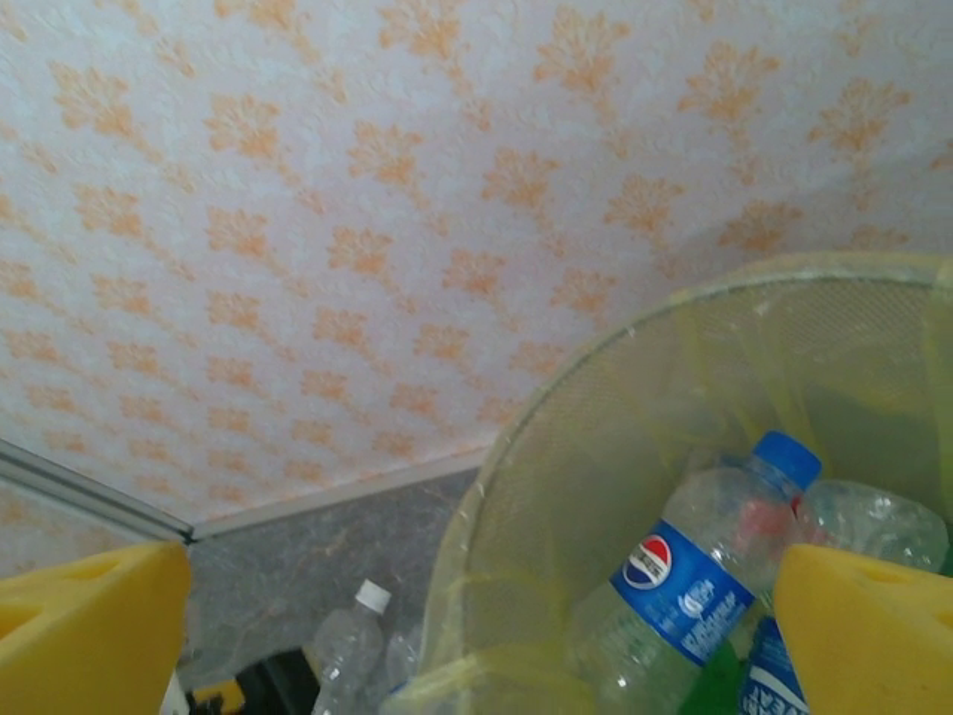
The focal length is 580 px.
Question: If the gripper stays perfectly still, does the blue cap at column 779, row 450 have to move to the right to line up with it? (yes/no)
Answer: no

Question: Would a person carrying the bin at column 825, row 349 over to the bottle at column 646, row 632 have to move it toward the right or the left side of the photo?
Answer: left

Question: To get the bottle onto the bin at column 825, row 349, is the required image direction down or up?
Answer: up

